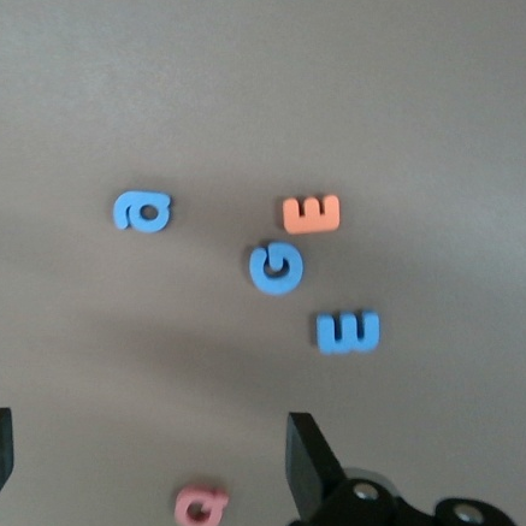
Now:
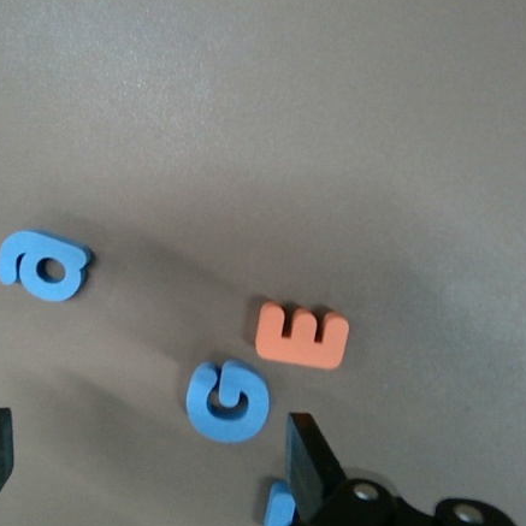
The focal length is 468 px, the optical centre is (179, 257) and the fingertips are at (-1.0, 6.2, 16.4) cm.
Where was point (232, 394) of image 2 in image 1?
[278, 261]
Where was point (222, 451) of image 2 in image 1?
[279, 301]
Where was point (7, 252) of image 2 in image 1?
[119, 207]
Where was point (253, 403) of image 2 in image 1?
[292, 264]
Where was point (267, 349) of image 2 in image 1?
[293, 227]
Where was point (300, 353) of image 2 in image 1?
[313, 224]
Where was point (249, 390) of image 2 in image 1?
[288, 256]
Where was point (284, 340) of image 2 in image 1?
[301, 219]
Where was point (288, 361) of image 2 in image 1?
[307, 232]
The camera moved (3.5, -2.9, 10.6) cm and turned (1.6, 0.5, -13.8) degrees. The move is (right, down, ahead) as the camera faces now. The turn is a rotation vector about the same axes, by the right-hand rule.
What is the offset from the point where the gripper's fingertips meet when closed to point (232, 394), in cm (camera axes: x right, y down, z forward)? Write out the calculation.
Same point in image 1: (278, 261)
Lens distortion: small
With the camera's turn undone = (278, 261) rotated by (-1.6, -0.5, 13.8) degrees = (269, 297)
Shift in y = 297 - 394 = -97 px
Pixels from centre = 297 - 257 = 40 px
Depth = (focal length * move down - pixels from centre * move ahead) / shift = (468 * (-2.9) - 40 * 10.6) / (-97) = (-1357.2 - 424) / (-97) = -1781.2 / (-97) = 18.4 cm
Right of the camera = (x - centre x) * depth / focal length = (232 - 179) * 18.4 / 468 = 2.1 cm
Down from the camera = (y - centre y) * depth / focal length = (394 - 257) * 18.4 / 468 = 5.4 cm
From the fingertips = (right, down, depth) - fingertips = (2.1, 5.4, 18.4) - (-1.0, 6.2, 16.4) = (3.1, -0.8, 2.0) cm
Would closing now pinch that exact spot? no
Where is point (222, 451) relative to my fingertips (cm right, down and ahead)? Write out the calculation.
Same point in image 1: (279, 301)
Lens distortion: small
With the camera's turn undone = (279, 301) rotated by (-1.6, -0.5, 13.8) degrees = (260, 336)
Shift in y = 336 - 451 = -115 px
Pixels from centre = 336 - 257 = 79 px
Depth = (focal length * move down - pixels from centre * move ahead) / shift = (468 * (-2.9) - 79 * 10.6) / (-115) = (-1357.2 - 837.4) / (-115) = -2194.6 / (-115) = 19.1 cm
Right of the camera = (x - centre x) * depth / focal length = (222 - 179) * 19.1 / 468 = 1.8 cm
Down from the camera = (y - centre y) * depth / focal length = (451 - 257) * 19.1 / 468 = 7.9 cm
From the fingertips = (right, down, depth) - fingertips = (1.8, 7.9, 19.1) - (-1.0, 6.2, 16.4) = (2.8, 1.7, 2.7) cm
Would closing now pinch that exact spot? no
